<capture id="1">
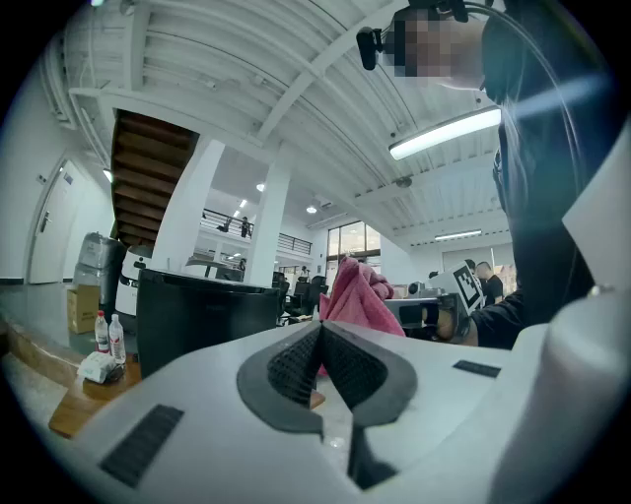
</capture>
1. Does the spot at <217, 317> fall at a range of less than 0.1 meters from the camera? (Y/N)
N
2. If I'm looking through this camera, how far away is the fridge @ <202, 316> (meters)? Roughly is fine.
0.3 meters
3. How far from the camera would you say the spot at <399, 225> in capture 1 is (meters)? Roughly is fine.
3.6 meters
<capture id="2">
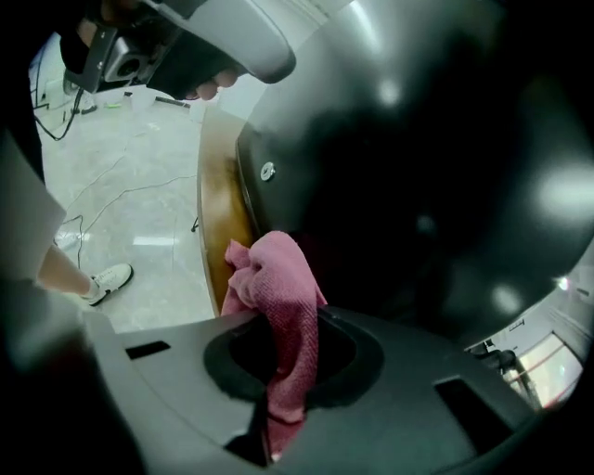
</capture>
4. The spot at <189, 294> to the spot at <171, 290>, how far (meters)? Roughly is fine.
0.1 meters
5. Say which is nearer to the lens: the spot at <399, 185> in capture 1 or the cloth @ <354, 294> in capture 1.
the cloth @ <354, 294> in capture 1
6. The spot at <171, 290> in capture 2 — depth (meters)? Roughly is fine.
0.6 meters
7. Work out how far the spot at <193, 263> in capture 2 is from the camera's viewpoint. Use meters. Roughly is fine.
0.8 meters
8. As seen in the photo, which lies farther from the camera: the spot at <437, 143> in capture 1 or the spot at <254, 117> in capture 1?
the spot at <254, 117> in capture 1
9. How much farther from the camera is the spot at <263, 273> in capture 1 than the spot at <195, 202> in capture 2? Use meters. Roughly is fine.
0.3 meters
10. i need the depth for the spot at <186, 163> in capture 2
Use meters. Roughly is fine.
1.1 meters
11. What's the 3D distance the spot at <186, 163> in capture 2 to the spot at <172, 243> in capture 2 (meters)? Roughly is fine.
0.9 meters
